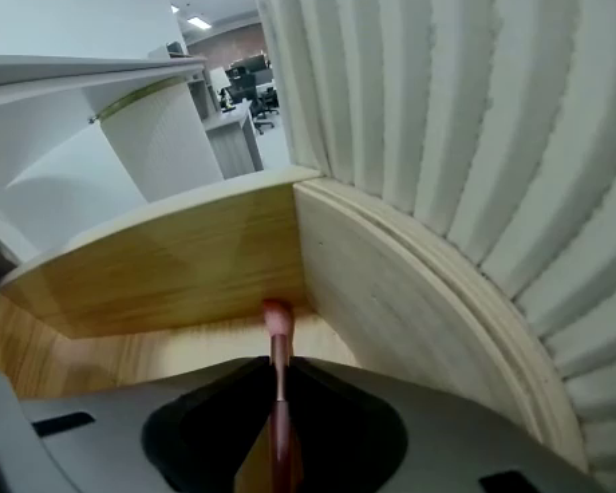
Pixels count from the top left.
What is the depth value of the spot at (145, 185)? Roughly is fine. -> Estimated at 49 cm.
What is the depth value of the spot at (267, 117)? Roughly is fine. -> Estimated at 399 cm.
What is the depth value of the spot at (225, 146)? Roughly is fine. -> Estimated at 128 cm.
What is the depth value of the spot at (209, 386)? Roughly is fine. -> Estimated at 6 cm.
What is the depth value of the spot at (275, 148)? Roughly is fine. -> Estimated at 258 cm.
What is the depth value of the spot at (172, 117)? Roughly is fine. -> Estimated at 43 cm.
